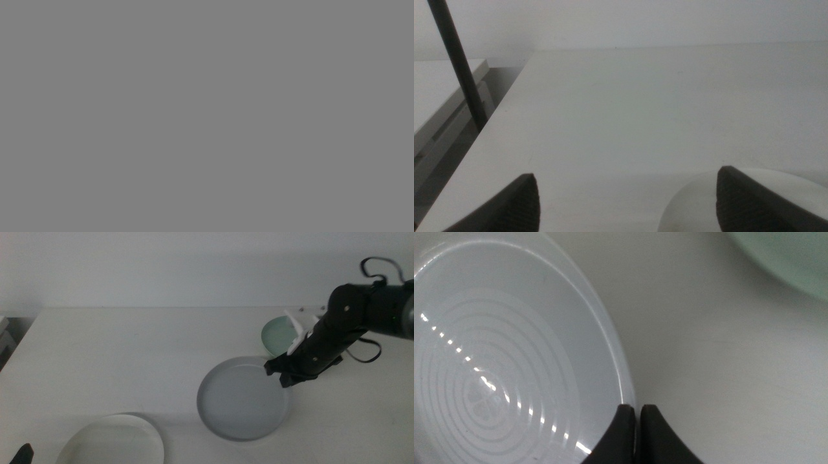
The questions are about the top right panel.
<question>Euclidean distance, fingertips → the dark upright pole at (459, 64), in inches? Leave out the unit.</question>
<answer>14.4</answer>
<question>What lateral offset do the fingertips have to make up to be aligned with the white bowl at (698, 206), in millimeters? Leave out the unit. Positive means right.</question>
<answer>65</answer>
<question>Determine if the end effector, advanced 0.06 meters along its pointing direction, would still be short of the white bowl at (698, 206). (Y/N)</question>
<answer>Y</answer>
